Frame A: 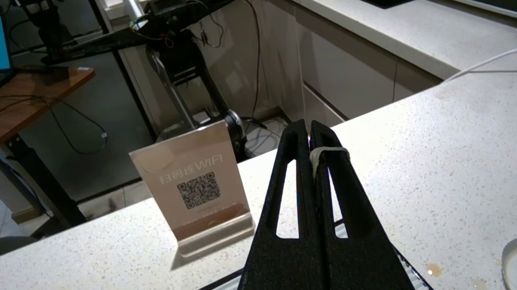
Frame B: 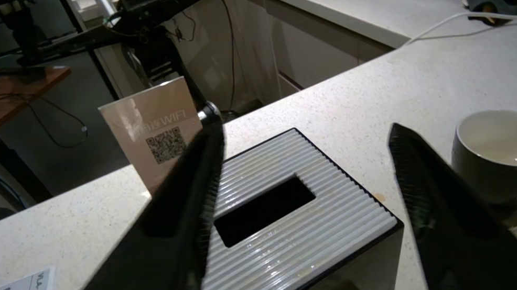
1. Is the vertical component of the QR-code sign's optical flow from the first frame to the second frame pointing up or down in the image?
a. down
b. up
b. up
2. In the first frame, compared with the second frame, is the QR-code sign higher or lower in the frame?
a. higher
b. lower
b. lower
